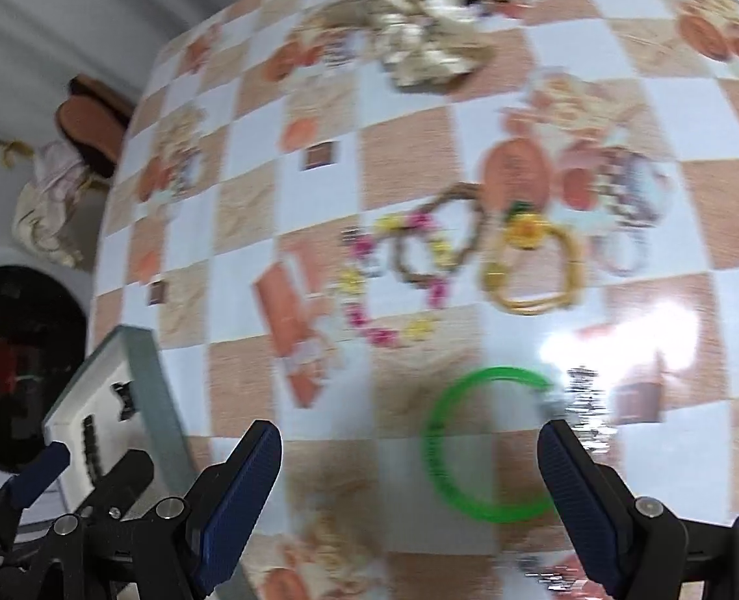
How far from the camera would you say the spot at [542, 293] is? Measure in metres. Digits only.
0.187

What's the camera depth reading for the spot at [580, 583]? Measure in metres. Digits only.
0.144

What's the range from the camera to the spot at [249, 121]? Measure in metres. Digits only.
0.311

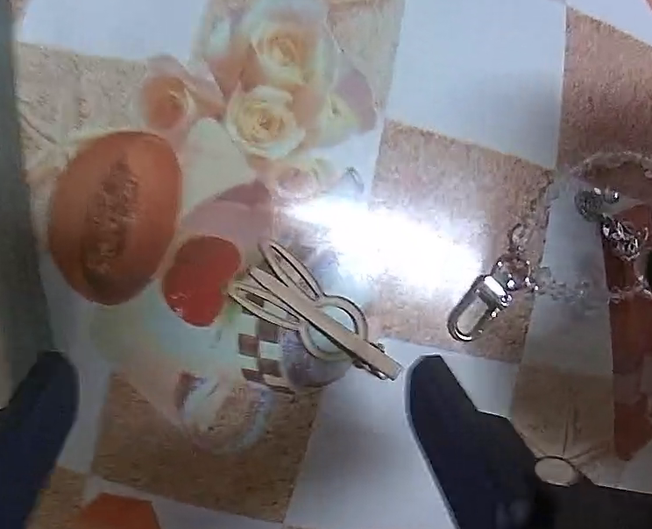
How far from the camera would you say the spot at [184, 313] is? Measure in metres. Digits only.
0.157

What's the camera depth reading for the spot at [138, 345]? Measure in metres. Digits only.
0.155

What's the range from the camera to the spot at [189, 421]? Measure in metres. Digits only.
0.157

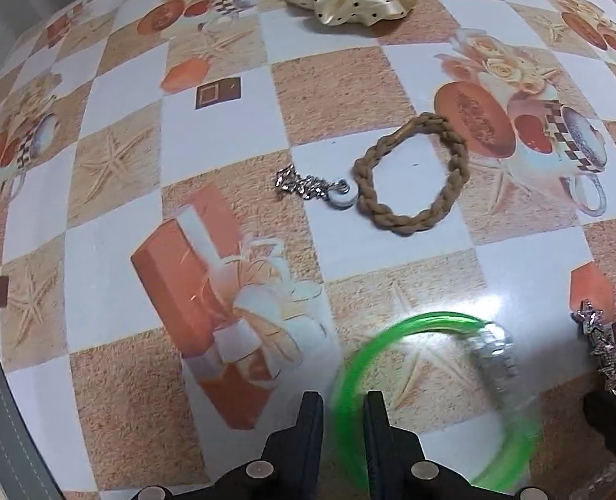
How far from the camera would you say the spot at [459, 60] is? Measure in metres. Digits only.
0.174

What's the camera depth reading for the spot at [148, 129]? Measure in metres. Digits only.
0.176

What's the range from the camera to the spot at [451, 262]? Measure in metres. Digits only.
0.134

